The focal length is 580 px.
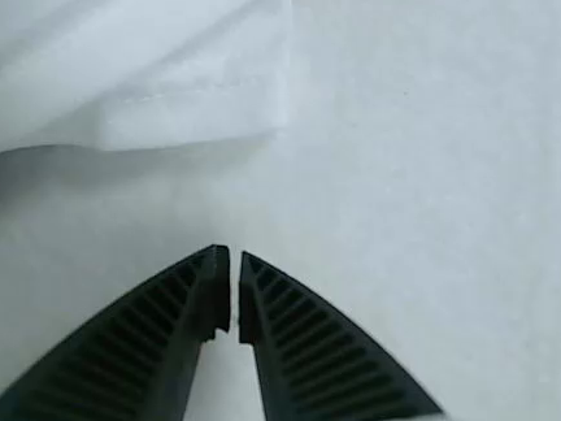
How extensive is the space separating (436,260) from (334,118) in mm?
43

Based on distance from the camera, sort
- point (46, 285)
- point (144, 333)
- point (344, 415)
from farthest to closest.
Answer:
point (46, 285), point (144, 333), point (344, 415)

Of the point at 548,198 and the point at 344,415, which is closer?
the point at 344,415

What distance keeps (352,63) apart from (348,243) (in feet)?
0.150

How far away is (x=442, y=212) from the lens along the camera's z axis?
14.7cm

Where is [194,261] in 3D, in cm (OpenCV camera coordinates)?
(-1.9, 1.1, 12.6)

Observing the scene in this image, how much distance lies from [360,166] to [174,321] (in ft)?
0.207

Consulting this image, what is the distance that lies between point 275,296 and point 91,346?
0.035 m

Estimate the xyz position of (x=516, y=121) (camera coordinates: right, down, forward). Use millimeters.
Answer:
(60, -23, 150)

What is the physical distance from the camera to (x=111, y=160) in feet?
0.464

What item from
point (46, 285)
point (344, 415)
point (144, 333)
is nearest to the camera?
point (344, 415)

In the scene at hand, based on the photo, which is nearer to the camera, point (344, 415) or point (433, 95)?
point (344, 415)

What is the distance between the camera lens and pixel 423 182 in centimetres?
14.7

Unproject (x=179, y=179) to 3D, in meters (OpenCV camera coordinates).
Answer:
(-0.025, -0.007, 0.142)

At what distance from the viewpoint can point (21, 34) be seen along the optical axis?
10.3cm

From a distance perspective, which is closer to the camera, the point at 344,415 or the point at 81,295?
the point at 344,415

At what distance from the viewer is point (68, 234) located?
140mm

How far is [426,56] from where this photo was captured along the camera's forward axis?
0.490 feet

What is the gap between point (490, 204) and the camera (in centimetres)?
14.8

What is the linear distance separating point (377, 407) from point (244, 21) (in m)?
0.092

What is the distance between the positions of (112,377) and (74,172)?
64 millimetres

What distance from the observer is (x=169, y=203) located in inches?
5.59

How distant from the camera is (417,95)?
148 mm
